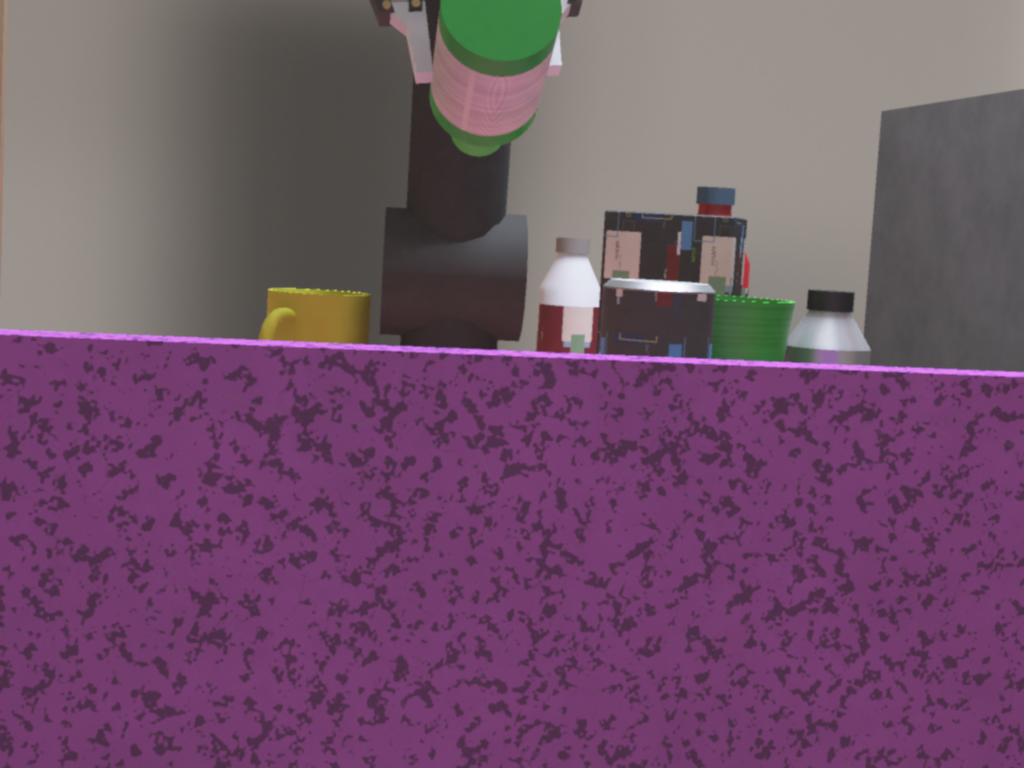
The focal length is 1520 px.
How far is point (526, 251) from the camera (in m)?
1.08
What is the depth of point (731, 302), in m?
0.92
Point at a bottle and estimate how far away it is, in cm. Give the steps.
Pixel: (491, 68)
Edge pixels: (433, 68), (544, 81)
Size in pixels = √((544 - 433)² + (81 - 68)²) = 112 px
True size ≈ 5.6 cm
Distance = focal length × true size / size in pixels = 1520 × 5.6 / 112 = 76.0 cm
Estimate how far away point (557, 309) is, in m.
1.31
